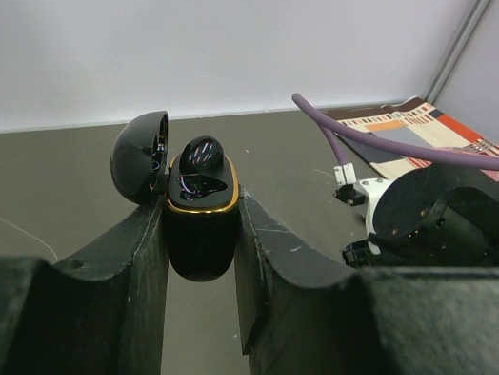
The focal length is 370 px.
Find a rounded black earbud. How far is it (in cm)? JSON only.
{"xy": [204, 153], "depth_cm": 13.4}
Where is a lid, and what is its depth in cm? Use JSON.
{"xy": [138, 162], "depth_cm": 10.9}
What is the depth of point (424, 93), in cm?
97.5
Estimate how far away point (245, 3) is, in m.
0.664
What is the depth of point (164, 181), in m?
0.125
